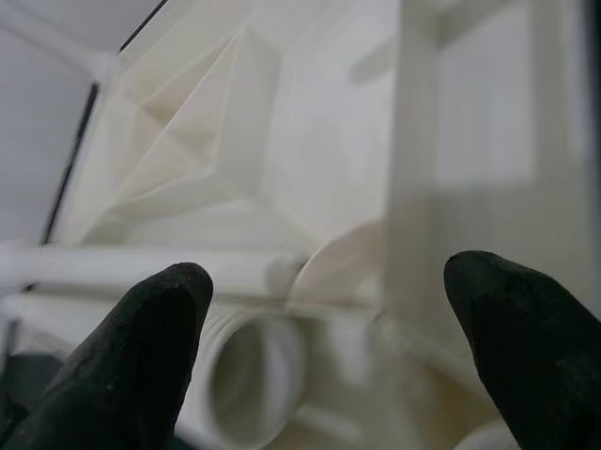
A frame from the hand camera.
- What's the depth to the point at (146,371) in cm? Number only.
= 6.4
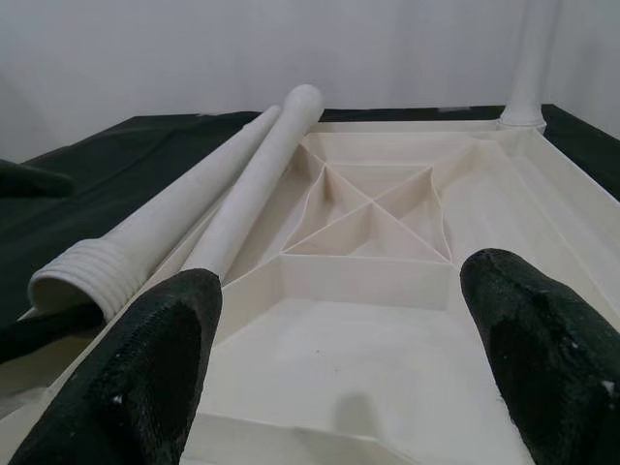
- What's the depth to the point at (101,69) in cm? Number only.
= 81.3
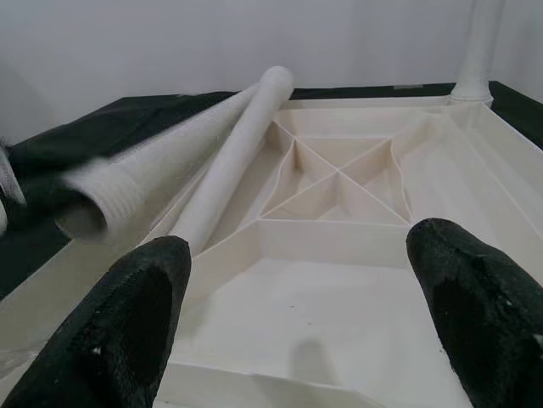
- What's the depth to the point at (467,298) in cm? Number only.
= 7.2
